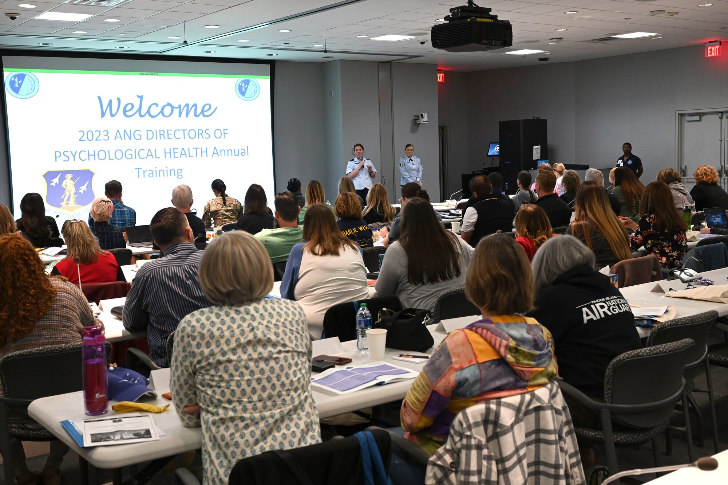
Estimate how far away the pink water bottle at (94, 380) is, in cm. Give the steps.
Opposite edges: (93, 336), (96, 415)
Actual size ≈ 25.0 cm
Size in pixels = √((96 - 93)² + (415 - 336)²) = 79 px
Focal length ≈ 690 px
Distance = focal length · actual size / size in pixels = 690 · 25.0 / 79 = 218.4 cm
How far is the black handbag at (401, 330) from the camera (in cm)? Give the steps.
Opposite edges: (376, 326), (426, 326)
Actual size ≈ 20.5 cm
Size in pixels = 426 - 376 = 50 px
Distance = focal length · actual size / size in pixels = 690 · 20.5 / 50 = 282.9 cm
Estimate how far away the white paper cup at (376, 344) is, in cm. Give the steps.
Opposite edges: (377, 328), (374, 359)
Actual size ≈ 12.3 cm
Size in pixels = √((377 - 374)² + (359 - 328)²) = 31 px
Distance = focal length · actual size / size in pixels = 690 · 12.3 / 31 = 273.8 cm
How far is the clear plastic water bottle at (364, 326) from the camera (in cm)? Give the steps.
Opposite edges: (363, 303), (365, 352)
Actual size ≈ 20.9 cm
Size in pixels = √((365 - 363)² + (352 - 303)²) = 49 px
Distance = focal length · actual size / size in pixels = 690 · 20.9 / 49 = 294.3 cm
